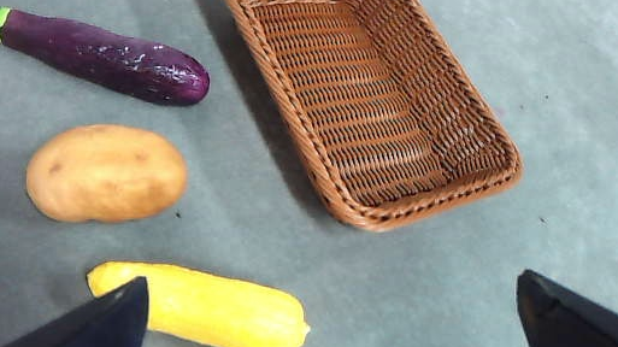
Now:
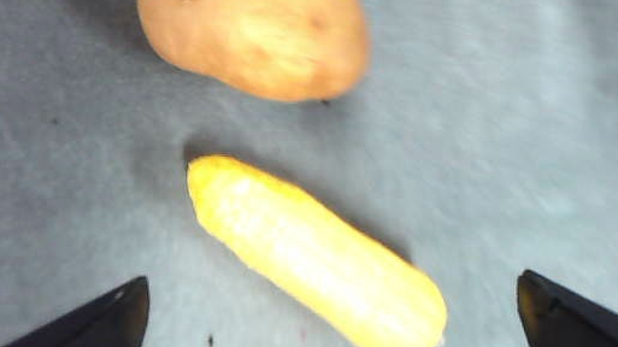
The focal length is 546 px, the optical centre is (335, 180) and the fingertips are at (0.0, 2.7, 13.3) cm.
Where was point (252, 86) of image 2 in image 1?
[114, 210]
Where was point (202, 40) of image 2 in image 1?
[71, 191]
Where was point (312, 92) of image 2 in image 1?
[156, 201]
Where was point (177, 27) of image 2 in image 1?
[53, 188]
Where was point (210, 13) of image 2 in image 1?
[70, 173]
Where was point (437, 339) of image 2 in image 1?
[303, 326]
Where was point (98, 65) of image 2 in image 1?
[11, 239]
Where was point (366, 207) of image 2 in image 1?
[232, 271]
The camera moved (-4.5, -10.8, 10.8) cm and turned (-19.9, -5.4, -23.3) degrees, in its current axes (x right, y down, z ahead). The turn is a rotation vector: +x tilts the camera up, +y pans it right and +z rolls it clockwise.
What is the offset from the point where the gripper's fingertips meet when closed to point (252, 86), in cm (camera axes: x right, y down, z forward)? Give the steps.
Same point in image 1: (114, 210)
Lens distortion: small
Corrected for the turn = (114, 210) rotated by (19.9, 5.4, 23.3) degrees = (204, -62)
Disparity in y = -62 - 86 = -148 px
Pixels from centre = -62 - 180 = -242 px
Depth = (focal length * move down - pixels from centre * move ahead) / disparity = (546 * (-10.8) - (-242) * 10.8) / (-148) = (-5896.8 - (-2613.6)) / (-148) = -3283.2 / (-148) = 22.2 cm
Right of the camera = (x - centre x) * depth / focal length = (252 - 335) * 22.2 / 546 = -3.4 cm
Down from the camera = (y - centre y) * depth / focal length = (86 - 180) * 22.2 / 546 = -3.8 cm
From the fingertips = (right, down, depth) - fingertips = (-3.4, -3.8, 22.2) - (0.0, 2.7, 13.3) = (-3.4, -6.5, 8.9) cm
Between the fingers? no
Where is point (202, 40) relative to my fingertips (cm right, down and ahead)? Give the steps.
Same point in image 1: (71, 191)
Lens distortion: small
Corrected for the turn = (71, 191) rotated by (19.9, 5.4, 23.3) degrees = (168, -100)
Disparity in y = -100 - 40 = -140 px
Pixels from centre = -100 - 180 = -280 px
Depth = (focal length * move down - pixels from centre * move ahead) / disparity = (546 * (-10.8) - (-280) * 10.8) / (-140) = (-5896.8 - (-3024)) / (-140) = -2872.8 / (-140) = 20.5 cm
Right of the camera = (x - centre x) * depth / focal length = (202 - 335) * 20.5 / 546 = -5.0 cm
Down from the camera = (y - centre y) * depth / focal length = (40 - 180) * 20.5 / 546 = -5.3 cm
From the fingertips = (right, down, depth) - fingertips = (-5.0, -5.3, 20.5) - (0.0, 2.7, 13.3) = (-5.0, -8.0, 7.2) cm
Between the fingers? no
